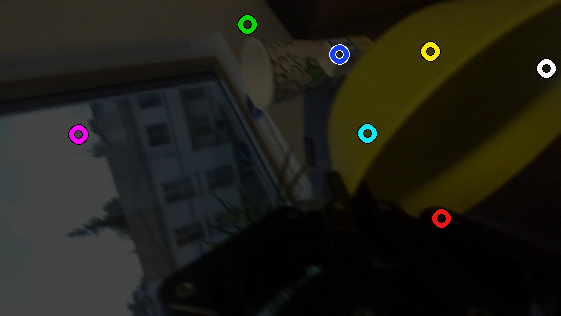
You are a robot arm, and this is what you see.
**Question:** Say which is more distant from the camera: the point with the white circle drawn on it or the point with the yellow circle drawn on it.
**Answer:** The point with the white circle drawn on it.

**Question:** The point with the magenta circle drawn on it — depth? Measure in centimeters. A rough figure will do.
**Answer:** 116 centimetres.

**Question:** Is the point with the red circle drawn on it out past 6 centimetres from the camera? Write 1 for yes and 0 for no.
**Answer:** 1

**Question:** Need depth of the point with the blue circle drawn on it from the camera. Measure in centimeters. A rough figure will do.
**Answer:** 34 centimetres.

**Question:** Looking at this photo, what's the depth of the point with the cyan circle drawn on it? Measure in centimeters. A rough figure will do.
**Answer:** 13 centimetres.

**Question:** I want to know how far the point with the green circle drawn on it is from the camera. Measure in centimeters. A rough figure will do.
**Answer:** 138 centimetres.

